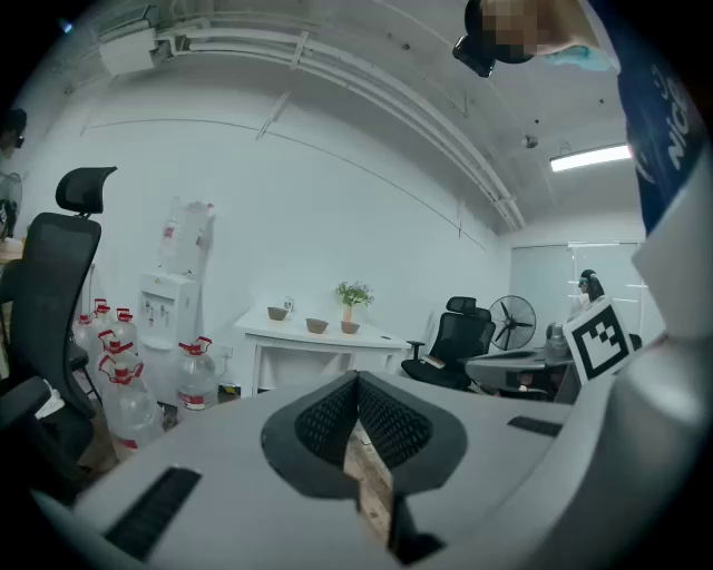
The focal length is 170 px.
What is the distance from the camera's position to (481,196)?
2430 mm

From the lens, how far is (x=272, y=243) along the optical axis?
1.144 m

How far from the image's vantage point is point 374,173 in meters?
1.481

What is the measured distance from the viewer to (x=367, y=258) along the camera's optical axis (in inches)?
57.87

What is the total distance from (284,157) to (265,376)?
179.8cm

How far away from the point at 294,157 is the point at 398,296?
1.580 m

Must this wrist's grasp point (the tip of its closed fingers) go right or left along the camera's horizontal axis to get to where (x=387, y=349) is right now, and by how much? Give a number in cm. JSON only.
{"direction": "right", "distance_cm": 16.4}

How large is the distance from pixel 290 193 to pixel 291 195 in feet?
0.071

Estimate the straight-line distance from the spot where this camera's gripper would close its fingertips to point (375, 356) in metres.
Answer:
1.546

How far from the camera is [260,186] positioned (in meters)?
1.071

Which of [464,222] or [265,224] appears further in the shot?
[464,222]

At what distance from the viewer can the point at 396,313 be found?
1.622 metres

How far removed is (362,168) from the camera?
1.425m

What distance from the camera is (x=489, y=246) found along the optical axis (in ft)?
8.217

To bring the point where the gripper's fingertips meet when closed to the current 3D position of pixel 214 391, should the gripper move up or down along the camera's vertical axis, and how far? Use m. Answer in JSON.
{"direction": "down", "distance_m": 0.611}

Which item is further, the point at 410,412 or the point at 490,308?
the point at 490,308

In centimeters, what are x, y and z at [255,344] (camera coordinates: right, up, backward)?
(-41.1, -23.6, -61.3)

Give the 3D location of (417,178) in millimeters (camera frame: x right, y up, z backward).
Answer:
(729, 1292, -1723)

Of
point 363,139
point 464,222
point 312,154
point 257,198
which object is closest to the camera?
point 257,198

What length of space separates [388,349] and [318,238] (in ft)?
3.134

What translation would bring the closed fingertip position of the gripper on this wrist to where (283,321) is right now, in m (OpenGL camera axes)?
(-0.391, -0.127, -0.735)

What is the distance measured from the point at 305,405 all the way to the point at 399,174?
2.081m

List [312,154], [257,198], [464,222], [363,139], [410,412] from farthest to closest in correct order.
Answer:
[464,222], [363,139], [312,154], [257,198], [410,412]

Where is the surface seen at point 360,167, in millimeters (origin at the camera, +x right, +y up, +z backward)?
(46, 1155, -1414)

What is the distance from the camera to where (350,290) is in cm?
123.6

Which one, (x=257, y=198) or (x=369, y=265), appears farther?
(x=369, y=265)

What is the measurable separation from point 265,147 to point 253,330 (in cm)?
144.7
